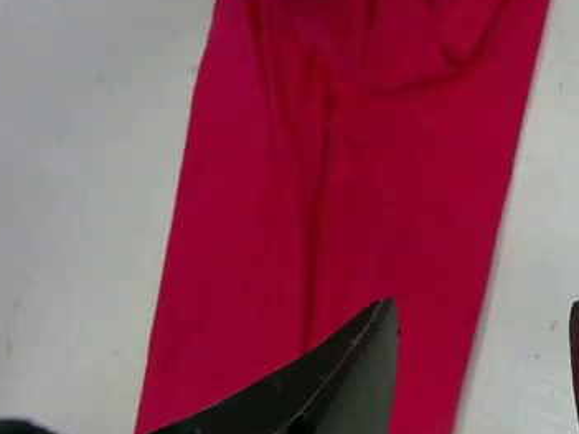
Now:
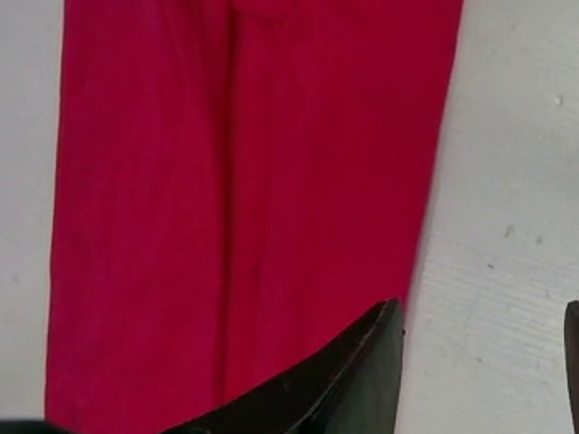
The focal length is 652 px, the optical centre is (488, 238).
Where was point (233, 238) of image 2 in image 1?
[312, 324]
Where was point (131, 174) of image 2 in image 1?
[228, 265]
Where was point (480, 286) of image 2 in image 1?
[527, 374]
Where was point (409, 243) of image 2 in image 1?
[466, 334]
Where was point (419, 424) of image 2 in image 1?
out of view
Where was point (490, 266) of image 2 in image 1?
[536, 356]
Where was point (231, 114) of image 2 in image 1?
[319, 219]
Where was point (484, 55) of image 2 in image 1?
[536, 176]
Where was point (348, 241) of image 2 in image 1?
[413, 330]
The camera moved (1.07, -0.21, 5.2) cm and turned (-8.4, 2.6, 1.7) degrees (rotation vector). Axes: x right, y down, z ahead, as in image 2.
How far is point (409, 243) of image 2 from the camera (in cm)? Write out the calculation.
In image 1: (466, 334)
Lens distortion: small
With the camera's turn undone = (466, 334) rotated by (8.4, -2.6, -1.7) degrees = (438, 239)
Disparity in x = 438 - 409 = 29 px
Pixels from centre = 438 - 488 = -50 px
Depth = (focal length * move right - pixels from centre * move ahead) / disparity = (652 * 1.07 - (-50) * 5.2) / 29 = (697.64 - (-260)) / 29 = 957.64 / 29 = 33.0 cm
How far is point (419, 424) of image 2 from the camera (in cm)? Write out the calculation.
In image 1: out of view, so can't triangulate
Depth: about 34.2 cm
